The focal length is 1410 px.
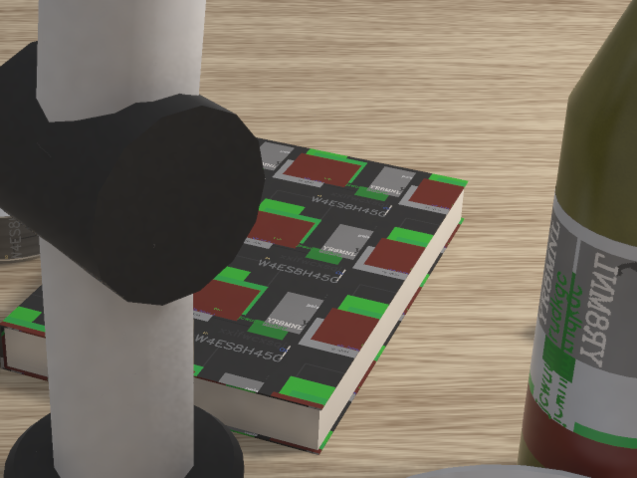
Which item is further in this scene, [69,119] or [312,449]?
[312,449]

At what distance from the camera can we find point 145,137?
1.478ft

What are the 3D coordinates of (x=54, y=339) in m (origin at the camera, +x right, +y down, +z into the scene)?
(-0.097, 0.037, 0.515)

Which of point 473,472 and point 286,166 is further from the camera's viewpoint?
point 286,166

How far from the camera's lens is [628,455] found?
53.6cm

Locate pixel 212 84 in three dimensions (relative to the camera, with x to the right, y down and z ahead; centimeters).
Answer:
(-7.3, -10.7, 97.3)

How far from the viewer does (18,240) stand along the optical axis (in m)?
0.746

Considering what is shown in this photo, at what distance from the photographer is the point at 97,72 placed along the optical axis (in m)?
0.455

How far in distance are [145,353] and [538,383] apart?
15.6cm

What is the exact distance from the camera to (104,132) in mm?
455

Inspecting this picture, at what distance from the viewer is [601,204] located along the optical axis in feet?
1.625

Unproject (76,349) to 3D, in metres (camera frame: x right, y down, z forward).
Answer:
(-0.087, 0.040, 0.508)

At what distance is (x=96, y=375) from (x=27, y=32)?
583 millimetres

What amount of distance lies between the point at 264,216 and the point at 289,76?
25.3cm

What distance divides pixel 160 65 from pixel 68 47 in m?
0.030

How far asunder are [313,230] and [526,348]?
0.424 ft

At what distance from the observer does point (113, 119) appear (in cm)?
45.8

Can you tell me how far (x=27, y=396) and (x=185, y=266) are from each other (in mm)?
200

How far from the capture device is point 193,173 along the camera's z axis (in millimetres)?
471

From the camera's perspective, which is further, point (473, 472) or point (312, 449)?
point (312, 449)

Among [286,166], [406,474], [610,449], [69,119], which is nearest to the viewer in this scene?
[69,119]

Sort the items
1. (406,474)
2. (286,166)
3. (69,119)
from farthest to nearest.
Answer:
(286,166) → (406,474) → (69,119)

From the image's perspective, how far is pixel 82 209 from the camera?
454mm
